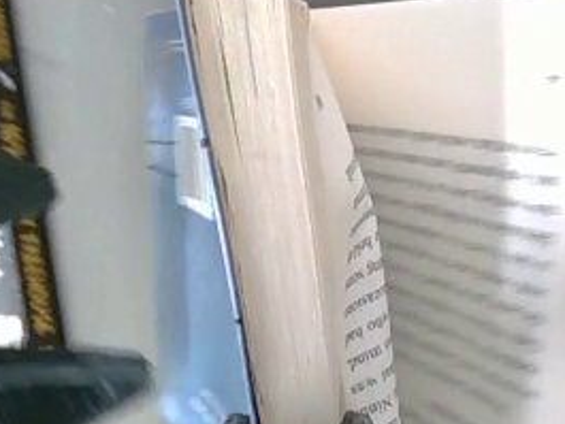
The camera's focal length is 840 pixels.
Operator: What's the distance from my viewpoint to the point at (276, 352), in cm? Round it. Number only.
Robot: 12
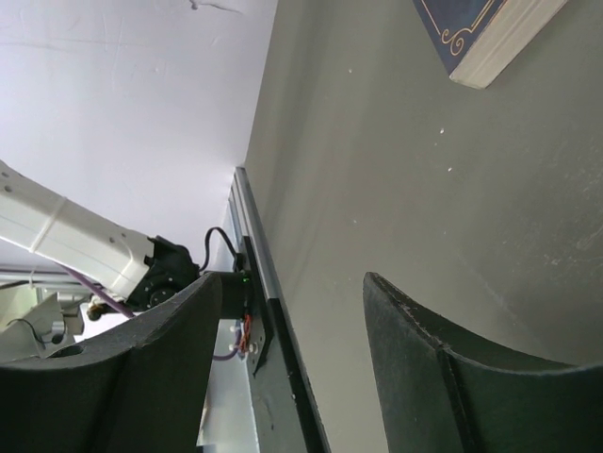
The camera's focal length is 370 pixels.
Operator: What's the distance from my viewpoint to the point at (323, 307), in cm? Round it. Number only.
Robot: 30
